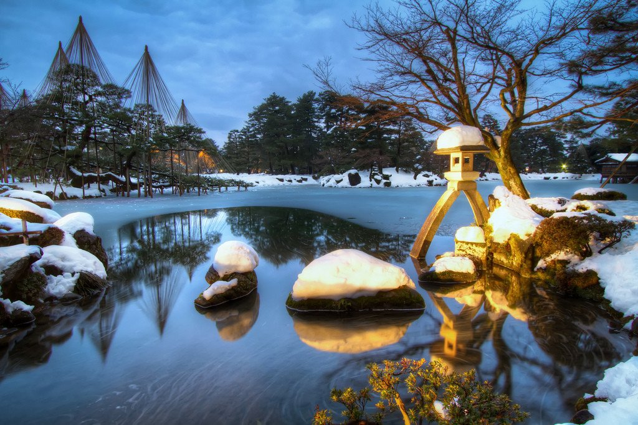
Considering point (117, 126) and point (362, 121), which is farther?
point (117, 126)

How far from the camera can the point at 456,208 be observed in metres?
15.6

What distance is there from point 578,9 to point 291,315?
8.39 metres

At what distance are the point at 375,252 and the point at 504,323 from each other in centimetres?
383

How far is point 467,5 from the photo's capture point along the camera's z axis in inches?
306

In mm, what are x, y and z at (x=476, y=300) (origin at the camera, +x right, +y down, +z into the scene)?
(2568, 1429, 5281)

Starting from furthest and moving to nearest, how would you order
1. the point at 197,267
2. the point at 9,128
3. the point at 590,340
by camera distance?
the point at 9,128, the point at 197,267, the point at 590,340

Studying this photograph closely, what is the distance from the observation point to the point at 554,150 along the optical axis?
30797 millimetres

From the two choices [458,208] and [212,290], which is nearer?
[212,290]

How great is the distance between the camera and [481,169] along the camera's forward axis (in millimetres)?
38156

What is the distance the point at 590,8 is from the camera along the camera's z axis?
6262 millimetres

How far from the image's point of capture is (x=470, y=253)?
22.2 feet

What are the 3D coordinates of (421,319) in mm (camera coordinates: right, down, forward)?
(1451, 1517, 4598)

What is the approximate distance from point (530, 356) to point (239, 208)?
1528cm

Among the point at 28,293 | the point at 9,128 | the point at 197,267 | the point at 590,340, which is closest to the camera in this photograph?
the point at 590,340

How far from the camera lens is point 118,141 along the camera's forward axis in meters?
23.2

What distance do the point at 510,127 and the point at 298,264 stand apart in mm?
6456

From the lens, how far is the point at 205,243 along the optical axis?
9586 millimetres

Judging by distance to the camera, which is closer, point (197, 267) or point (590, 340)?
point (590, 340)

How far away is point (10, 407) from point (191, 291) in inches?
116

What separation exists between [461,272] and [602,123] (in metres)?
5.44

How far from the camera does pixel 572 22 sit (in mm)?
7012

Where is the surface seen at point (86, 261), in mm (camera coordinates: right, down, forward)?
(-4321, 905, 6047)
